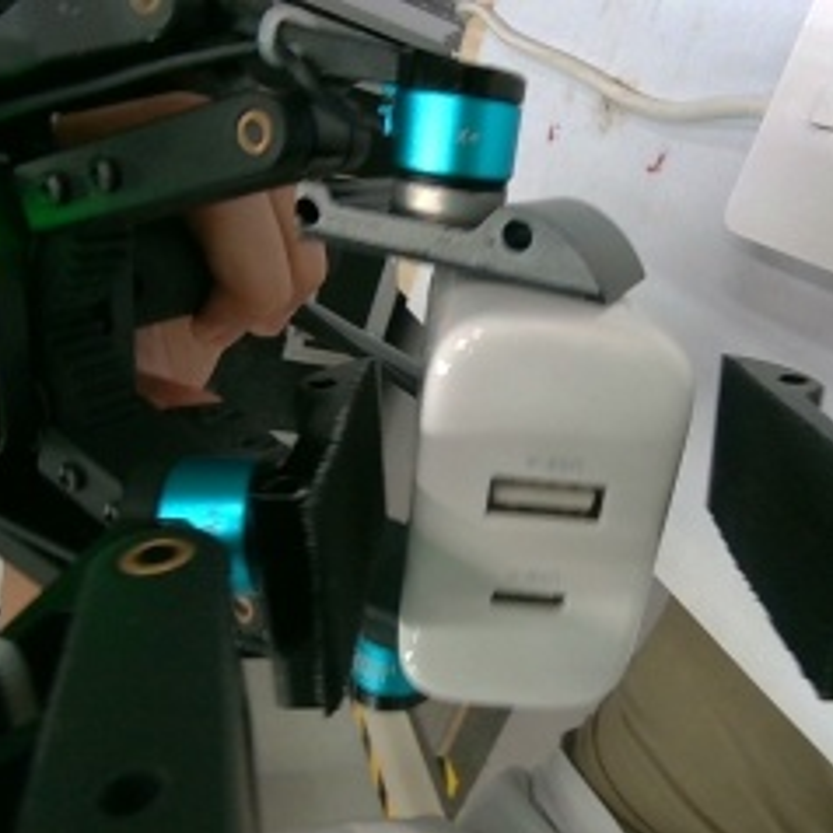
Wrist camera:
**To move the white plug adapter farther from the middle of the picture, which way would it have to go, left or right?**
Right

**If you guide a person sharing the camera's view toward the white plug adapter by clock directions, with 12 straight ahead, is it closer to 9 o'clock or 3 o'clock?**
3 o'clock

